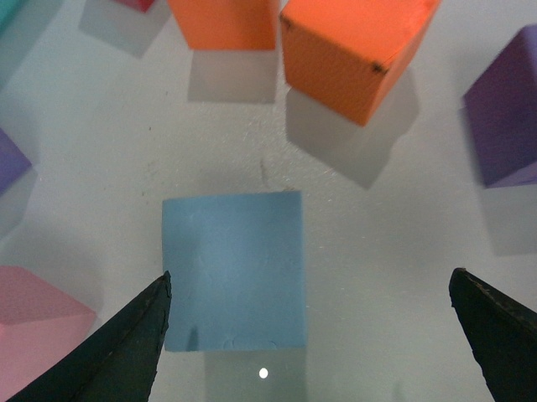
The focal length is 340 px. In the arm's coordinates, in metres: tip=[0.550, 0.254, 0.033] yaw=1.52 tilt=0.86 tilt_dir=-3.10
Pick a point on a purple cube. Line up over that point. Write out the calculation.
Purple cube: pixel (500, 100)
Going straight down, the gripper lands at: (296, 287)
Error right in the picture ≈ 0.104 m
Error up in the picture ≈ 0.095 m
Picture right, in the arm's axes = (cos(yaw), sin(yaw)) = (cos(1.52), sin(1.52)) = (0.051, 0.999)
Picture up, in the arm's axes = (-sin(yaw), cos(yaw)) = (-0.999, 0.051)
Move = error right × picture right + error up × picture up = 0.104 × (0.051, 0.999) + 0.095 × (-0.999, 0.051) = (-0.090, 0.109) m
Target = tip + move = (0.550, 0.254) + (-0.090, 0.109) = (0.460, 0.363) m
Distance to move = √((-0.090)² + 0.109²) = 0.141 m
Lined up already (within 0.02 m)? 0.141 ≥ 0.02, so no
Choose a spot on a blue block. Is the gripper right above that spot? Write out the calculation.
Blue block: pixel (233, 249)
Going straight down, the gripper lands at: (296, 287)
Error right in the picture ≈ -0.025 m
Error up in the picture ≈ 0.015 m
Picture right, in the arm's axes = (cos(yaw), sin(yaw)) = (cos(1.52), sin(1.52)) = (0.051, 0.999)
Picture up, in the arm's axes = (-sin(yaw), cos(yaw)) = (-0.999, 0.051)
Move = error right × picture right + error up × picture up = -0.025 × (0.051, 0.999) + 0.015 × (-0.999, 0.051) = (-0.016, -0.024) m
Target = tip + move = (0.550, 0.254) + (-0.016, -0.024) = (0.534, 0.230) m
Distance to move = √((-0.016)² + (-0.024)²) = 0.029 m
Lined up (within 0.02 m)? 0.029 ≥ 0.02, so no
